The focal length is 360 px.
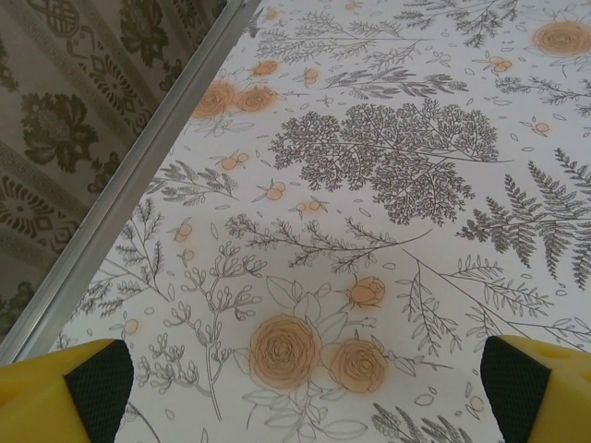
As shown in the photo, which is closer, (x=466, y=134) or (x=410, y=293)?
(x=410, y=293)

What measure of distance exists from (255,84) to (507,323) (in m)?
0.260

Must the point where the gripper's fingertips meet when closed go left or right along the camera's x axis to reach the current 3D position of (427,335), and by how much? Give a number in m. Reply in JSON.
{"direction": "right", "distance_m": 0.065}

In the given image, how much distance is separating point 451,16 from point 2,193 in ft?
1.285

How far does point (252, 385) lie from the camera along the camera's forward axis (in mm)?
191

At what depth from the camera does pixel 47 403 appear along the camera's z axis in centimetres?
6.5

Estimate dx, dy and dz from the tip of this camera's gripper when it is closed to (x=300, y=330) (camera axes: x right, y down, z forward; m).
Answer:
(-0.001, 0.026, 0.107)

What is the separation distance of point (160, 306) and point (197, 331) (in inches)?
1.25

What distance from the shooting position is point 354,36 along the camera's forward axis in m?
0.320

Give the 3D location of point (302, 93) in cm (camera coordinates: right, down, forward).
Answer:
(0.3, -10.6, 29.6)

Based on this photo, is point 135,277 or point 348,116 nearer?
point 135,277

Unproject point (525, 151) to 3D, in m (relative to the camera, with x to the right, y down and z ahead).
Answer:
(0.146, -0.045, 0.229)

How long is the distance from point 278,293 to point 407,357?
0.079m

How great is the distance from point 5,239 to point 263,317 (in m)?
0.224

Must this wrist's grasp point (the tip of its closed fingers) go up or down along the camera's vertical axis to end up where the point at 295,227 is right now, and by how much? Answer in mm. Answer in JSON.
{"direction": "up", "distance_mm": 31}

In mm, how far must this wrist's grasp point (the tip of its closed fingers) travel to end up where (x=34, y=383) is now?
58

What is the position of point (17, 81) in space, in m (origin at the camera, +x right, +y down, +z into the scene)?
(-0.209, -0.104, 0.264)

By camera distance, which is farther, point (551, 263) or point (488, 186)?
point (488, 186)

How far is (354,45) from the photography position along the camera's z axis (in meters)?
0.313

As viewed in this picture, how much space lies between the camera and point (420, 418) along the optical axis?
169 mm

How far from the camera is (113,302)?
23.3 centimetres

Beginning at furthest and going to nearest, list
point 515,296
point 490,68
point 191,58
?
point 191,58 → point 490,68 → point 515,296

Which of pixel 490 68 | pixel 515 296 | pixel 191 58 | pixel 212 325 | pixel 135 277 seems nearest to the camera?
pixel 515 296

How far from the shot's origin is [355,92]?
0.284m

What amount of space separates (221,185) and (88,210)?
162 mm

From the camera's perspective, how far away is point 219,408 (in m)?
0.188

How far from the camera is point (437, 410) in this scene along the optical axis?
170 mm
